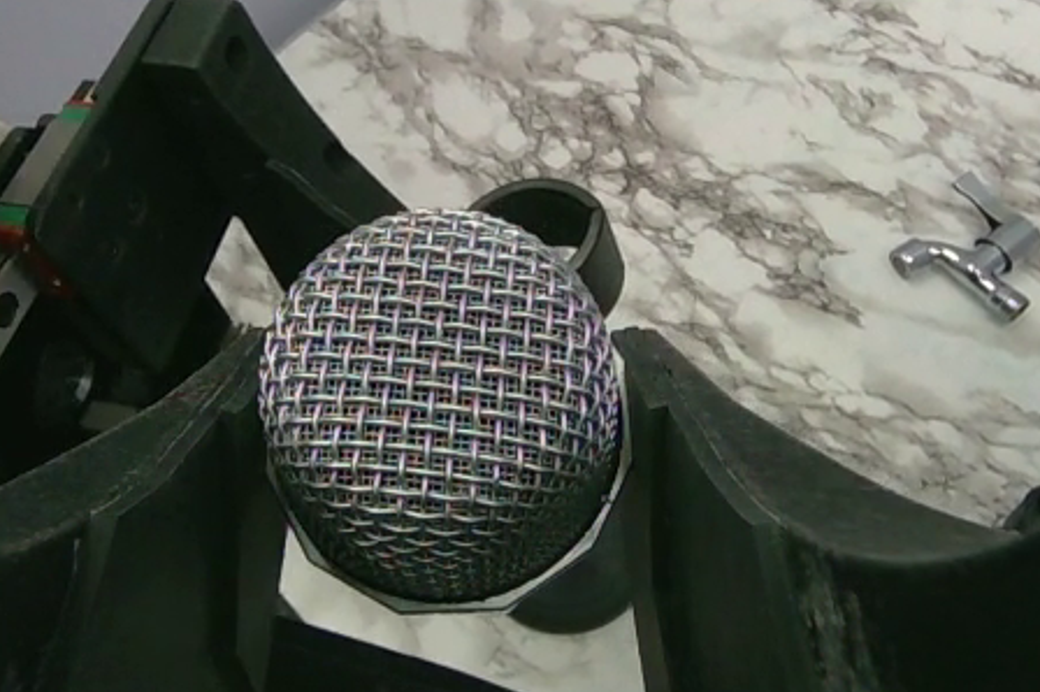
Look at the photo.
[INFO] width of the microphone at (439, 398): 0.04 m
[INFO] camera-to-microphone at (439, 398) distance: 0.10 m
